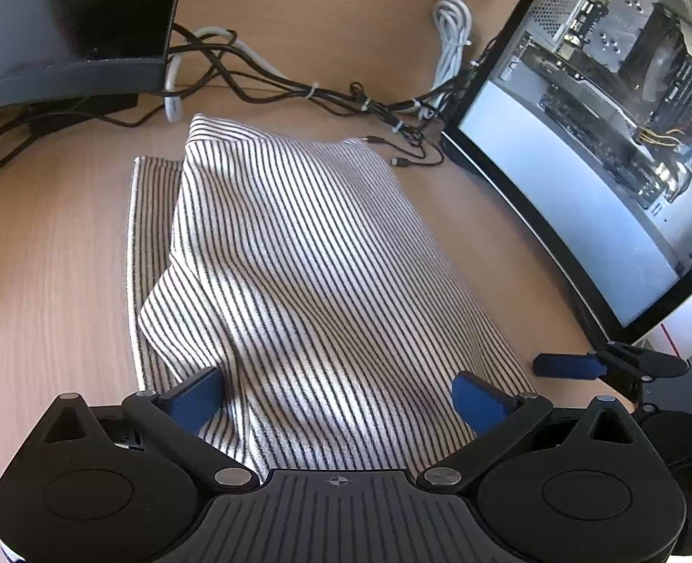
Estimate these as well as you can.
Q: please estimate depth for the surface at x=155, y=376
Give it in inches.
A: 4.9 in
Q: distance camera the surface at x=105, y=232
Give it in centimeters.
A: 17.6 cm
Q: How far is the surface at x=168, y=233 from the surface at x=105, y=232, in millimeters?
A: 50 mm
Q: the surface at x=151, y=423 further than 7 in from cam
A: Nope
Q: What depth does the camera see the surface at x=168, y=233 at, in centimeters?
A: 17.1 cm
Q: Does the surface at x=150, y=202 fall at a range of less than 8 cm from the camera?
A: Nope
